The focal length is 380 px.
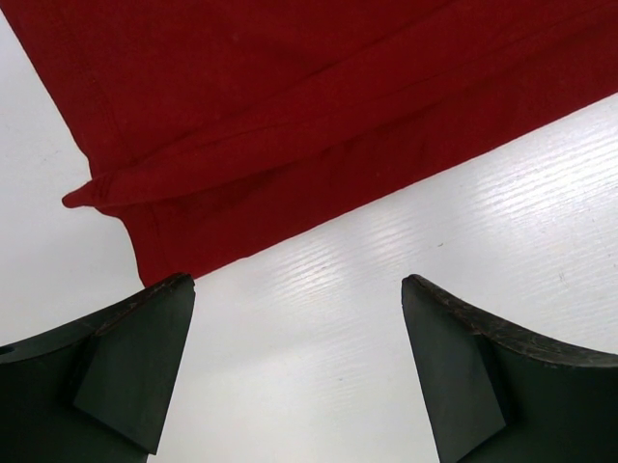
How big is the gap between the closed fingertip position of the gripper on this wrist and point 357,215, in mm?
107

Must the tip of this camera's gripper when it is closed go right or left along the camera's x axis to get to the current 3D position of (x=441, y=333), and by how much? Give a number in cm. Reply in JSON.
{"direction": "right", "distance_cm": 4.1}

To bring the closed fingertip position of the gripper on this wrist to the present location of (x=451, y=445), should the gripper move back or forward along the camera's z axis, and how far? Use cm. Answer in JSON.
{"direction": "back", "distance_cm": 5.2}

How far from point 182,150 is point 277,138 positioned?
0.059 m

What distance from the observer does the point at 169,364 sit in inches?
4.88

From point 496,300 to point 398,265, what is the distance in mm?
71

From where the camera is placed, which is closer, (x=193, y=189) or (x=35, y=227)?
(x=193, y=189)

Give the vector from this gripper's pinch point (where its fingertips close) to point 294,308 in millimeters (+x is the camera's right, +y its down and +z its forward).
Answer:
(-6, 35, 121)

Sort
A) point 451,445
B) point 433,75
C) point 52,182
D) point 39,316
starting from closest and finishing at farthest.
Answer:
point 451,445, point 433,75, point 52,182, point 39,316

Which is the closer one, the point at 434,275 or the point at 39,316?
the point at 434,275

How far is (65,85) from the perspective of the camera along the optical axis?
9.30 inches

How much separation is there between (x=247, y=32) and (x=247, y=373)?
0.237m

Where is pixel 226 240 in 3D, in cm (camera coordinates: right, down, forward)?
(-5.6, 0.2, 25.0)

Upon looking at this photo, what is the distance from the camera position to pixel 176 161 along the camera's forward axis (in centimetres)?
23.1

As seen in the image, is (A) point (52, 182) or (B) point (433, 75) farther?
(A) point (52, 182)

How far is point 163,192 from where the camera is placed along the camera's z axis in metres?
0.227

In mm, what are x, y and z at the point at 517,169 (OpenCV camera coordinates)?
(125, -41, 228)

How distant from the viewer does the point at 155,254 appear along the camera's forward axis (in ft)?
0.842

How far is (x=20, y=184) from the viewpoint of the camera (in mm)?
261

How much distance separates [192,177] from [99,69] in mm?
87

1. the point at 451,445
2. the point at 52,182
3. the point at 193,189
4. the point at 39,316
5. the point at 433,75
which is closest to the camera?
the point at 451,445

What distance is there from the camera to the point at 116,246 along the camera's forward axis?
0.268 meters

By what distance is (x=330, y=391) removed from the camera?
0.947 ft

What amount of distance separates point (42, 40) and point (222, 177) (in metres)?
0.137

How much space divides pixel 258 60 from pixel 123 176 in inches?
4.12

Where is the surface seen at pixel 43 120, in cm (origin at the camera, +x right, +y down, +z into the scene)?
(-17.6, -7.7, 24.5)

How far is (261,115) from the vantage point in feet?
0.739
